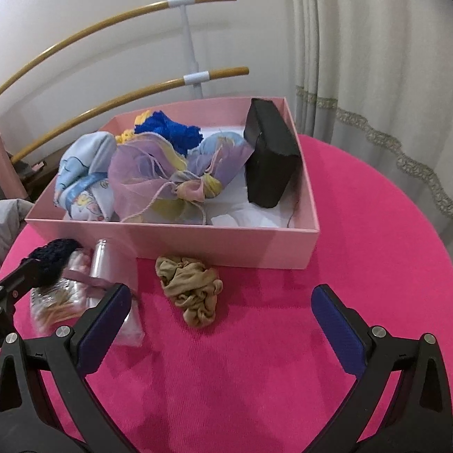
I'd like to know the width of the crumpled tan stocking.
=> approximately 3.9 cm
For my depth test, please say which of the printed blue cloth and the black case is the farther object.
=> the printed blue cloth
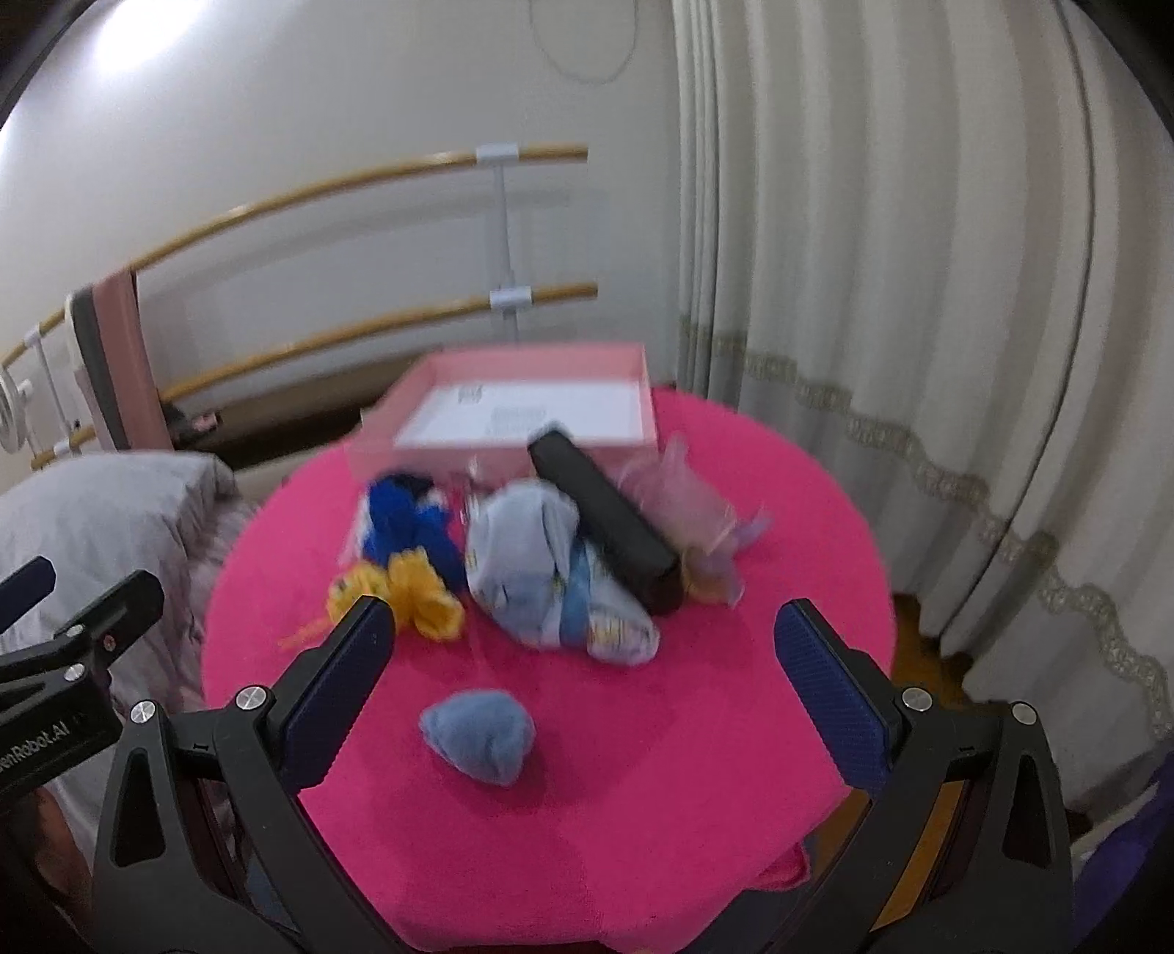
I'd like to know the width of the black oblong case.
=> approximately 3.9 cm
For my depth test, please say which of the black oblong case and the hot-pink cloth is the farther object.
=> the black oblong case
